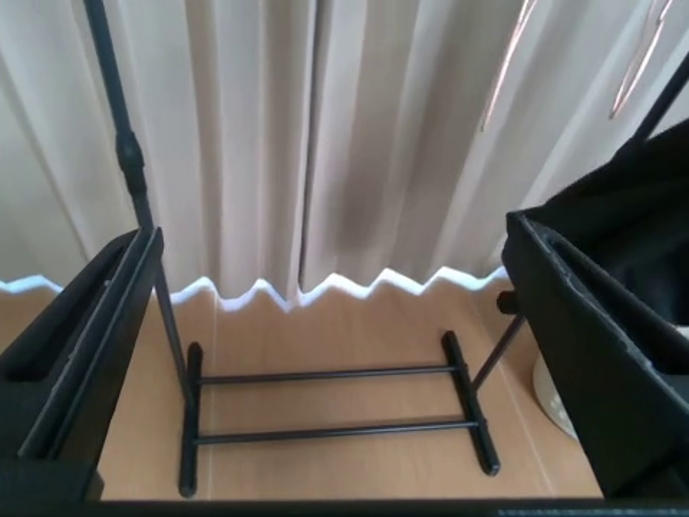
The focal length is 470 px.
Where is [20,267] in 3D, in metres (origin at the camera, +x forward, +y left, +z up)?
(1.291, 0.959, -0.028)

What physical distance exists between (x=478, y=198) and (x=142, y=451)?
1.108 meters

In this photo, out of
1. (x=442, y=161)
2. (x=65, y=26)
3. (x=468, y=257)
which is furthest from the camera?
(x=468, y=257)

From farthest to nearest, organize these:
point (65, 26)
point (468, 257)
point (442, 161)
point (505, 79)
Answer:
point (468, 257) > point (442, 161) > point (505, 79) > point (65, 26)

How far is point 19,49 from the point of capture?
0.824m

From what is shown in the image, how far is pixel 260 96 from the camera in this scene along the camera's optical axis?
0.998 meters

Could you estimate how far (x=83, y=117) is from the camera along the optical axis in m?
0.958

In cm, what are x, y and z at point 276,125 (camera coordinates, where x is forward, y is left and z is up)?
(104.2, 15.6, 29.8)

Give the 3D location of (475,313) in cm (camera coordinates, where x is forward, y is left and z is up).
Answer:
(156.9, -41.8, -17.9)

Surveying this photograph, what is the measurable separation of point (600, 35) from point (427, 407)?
970 millimetres

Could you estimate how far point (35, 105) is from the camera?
906 millimetres

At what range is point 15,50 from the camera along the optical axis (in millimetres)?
822

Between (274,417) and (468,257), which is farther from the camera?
(468,257)

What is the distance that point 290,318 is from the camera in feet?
4.781

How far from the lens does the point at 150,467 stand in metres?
1.103

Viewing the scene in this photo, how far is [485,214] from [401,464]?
2.380ft

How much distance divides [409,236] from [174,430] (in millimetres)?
849

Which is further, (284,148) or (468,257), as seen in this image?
(468,257)

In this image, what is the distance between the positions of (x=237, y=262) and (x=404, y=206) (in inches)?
19.45

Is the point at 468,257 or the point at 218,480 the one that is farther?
the point at 468,257

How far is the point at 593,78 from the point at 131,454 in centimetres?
140.1

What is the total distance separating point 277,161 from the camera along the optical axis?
1106 millimetres

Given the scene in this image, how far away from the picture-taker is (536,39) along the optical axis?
1000 mm
